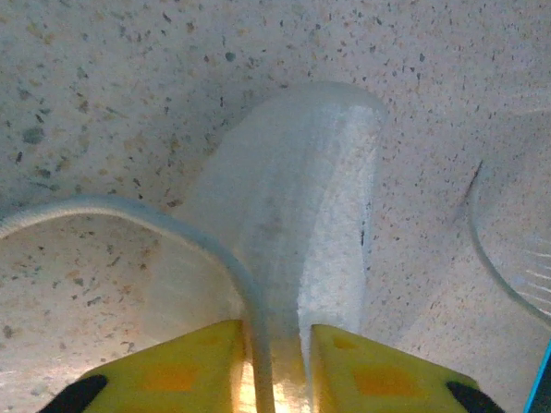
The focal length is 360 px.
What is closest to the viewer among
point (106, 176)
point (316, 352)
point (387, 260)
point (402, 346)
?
point (316, 352)

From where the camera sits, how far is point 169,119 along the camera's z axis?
112 mm

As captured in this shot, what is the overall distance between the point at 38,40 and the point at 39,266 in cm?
5.9

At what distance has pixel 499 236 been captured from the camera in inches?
11.78

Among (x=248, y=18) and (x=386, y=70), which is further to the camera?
(x=386, y=70)

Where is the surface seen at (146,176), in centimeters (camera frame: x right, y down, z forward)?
(-4.0, -0.9, 11.1)

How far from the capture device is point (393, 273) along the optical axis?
0.694 feet

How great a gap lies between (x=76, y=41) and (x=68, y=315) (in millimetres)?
78

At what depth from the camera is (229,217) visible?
0.365ft

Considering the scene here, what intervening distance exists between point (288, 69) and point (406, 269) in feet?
0.472

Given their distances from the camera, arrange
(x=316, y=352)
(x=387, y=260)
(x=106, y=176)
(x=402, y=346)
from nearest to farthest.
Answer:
(x=316, y=352) < (x=106, y=176) < (x=387, y=260) < (x=402, y=346)

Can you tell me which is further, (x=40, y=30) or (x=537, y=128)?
(x=537, y=128)

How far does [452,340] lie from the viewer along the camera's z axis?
29.0 cm

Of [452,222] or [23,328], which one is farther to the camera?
[452,222]

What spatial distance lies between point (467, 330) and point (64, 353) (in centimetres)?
30.7

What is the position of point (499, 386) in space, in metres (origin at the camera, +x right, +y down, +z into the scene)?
(0.255, 0.205, 0.405)

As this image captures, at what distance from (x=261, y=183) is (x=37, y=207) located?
2.46 inches

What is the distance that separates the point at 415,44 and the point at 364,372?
0.161 m

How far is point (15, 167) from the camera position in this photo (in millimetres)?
90

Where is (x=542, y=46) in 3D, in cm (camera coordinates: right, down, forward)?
(19.5, -11.7, 26.4)

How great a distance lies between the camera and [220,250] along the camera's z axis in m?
0.106

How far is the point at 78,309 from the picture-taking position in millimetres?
108

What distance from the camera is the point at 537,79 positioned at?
27.2cm
